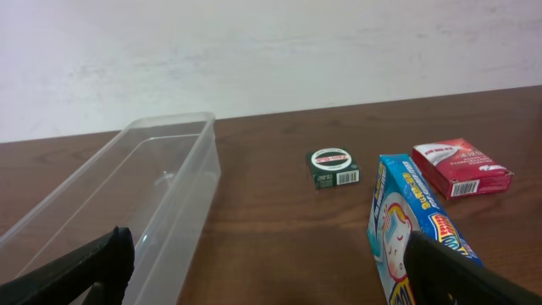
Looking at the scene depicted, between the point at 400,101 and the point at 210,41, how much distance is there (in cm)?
41.4

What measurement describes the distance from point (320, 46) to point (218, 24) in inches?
7.87

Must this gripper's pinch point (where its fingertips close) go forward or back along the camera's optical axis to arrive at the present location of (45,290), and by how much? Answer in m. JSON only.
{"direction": "back", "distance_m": 0.036}

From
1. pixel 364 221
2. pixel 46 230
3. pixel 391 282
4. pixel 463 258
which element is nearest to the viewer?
pixel 463 258

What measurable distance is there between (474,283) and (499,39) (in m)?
0.646

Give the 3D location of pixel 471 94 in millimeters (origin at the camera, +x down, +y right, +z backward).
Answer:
(-119, 426, -572)

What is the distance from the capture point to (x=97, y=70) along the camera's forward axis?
578mm

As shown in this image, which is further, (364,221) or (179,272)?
(364,221)

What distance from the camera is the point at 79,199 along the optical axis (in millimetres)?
291

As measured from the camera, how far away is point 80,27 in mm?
533

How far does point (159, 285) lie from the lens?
230mm

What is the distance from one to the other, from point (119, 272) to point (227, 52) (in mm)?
519

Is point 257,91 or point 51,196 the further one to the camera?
point 257,91

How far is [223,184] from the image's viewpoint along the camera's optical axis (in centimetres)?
41.4

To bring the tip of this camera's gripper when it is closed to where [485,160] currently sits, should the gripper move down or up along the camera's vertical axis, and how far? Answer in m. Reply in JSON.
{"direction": "up", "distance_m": 0.024}

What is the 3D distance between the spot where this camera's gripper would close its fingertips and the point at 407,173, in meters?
0.164

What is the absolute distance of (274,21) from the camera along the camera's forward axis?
51.5 centimetres

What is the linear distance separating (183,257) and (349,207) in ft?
0.657

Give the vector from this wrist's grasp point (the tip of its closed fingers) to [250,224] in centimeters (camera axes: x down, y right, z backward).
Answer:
(5.4, -2.2, -24.3)

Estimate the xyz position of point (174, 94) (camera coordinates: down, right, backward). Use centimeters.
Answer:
(-12.5, -20.7, -60.1)

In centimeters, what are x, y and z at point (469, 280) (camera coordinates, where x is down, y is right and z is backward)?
(3.1, 4.9, -6.6)

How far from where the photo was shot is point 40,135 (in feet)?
2.197

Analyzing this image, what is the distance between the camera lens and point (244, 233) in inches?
12.79

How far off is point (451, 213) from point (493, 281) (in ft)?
0.966

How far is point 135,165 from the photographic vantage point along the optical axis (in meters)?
0.388

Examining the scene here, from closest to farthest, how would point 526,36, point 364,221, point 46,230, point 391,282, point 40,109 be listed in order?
1. point 391,282
2. point 46,230
3. point 364,221
4. point 526,36
5. point 40,109

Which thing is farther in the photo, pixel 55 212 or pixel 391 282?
pixel 55 212
